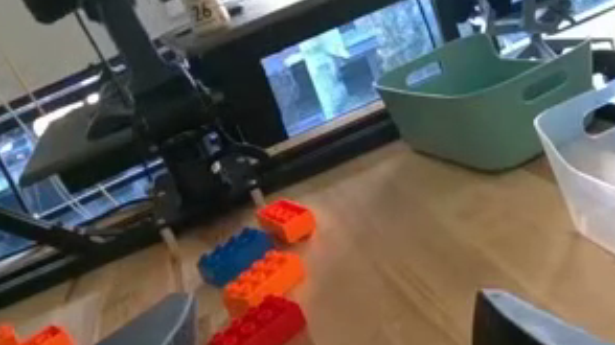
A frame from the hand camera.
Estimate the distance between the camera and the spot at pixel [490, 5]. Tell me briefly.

Approximately 10 ft.

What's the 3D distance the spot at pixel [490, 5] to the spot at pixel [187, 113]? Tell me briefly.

Just about 9 ft.

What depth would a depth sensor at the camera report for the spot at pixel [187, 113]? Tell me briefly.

Estimated at 2 ft.

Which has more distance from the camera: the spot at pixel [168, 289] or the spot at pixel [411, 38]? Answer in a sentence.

I think the spot at pixel [411, 38].

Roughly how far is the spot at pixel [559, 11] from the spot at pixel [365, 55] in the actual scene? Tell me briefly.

roughly 4 ft

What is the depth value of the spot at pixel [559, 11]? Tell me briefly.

Around 11 ft.

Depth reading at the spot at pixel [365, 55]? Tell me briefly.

About 10 ft from the camera.

